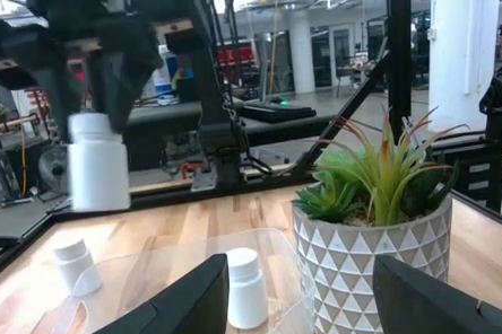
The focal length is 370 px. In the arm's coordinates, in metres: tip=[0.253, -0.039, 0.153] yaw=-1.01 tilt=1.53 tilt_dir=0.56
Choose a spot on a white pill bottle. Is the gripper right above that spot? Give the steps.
White pill bottle: at (98, 169)
Going straight down, the gripper lands: below the image
Offset right in the image: about -0.137 m
Offset up in the image: about 0.164 m
Image right, in the arm's axes = (cos(yaw), sin(yaw)) = (cos(-1.01), sin(-1.01)) = (0.532, -0.847)
Image up, in the arm's axes = (-sin(yaw), cos(yaw)) = (0.847, 0.532)
Move = offset right * image right + offset up * image up = -0.137 * (0.532, -0.847) + 0.164 * (0.847, 0.532) = (0.066, 0.203) m
New position = tip + move = (0.253, -0.039) + (0.066, 0.203) = (0.319, 0.164) m
Length of the move = sqrt(0.066^2 + 0.203^2) = 0.213 m
Lined up (within 0.02 m)? 0.213 >= 0.02, so no
